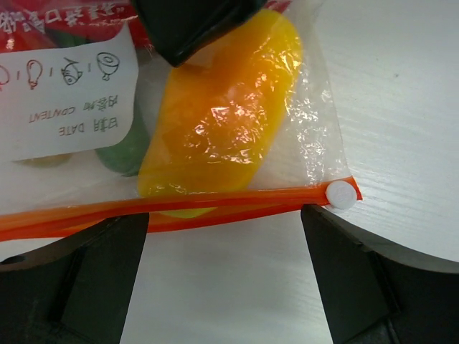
depth to the white slider ... 152 millimeters
depth to the yellow-orange pepper ... 130 millimeters
d(the white slider at pixel (343, 194), the yellow-orange pepper at pixel (222, 115)) ... 79 millimeters
grip width for the white slider ... 16 millimeters
